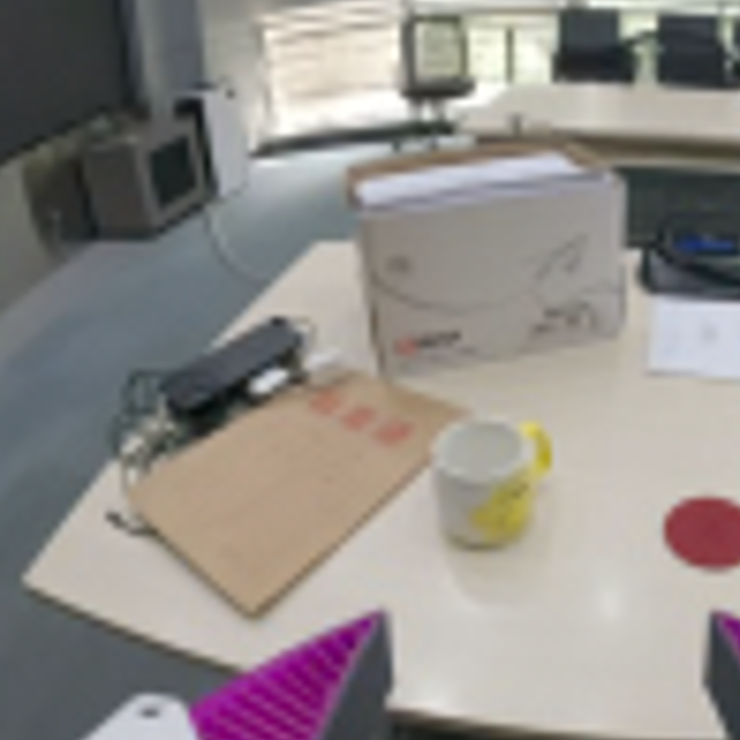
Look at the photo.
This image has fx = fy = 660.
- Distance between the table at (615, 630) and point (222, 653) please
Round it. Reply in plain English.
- About 0.3 m.
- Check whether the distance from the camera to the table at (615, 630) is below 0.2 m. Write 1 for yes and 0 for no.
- 0
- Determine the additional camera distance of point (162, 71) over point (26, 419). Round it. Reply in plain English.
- It's 1.8 m deeper.
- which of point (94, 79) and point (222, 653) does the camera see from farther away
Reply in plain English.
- That's point (94, 79).
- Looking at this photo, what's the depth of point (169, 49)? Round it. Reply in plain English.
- 4.3 m.
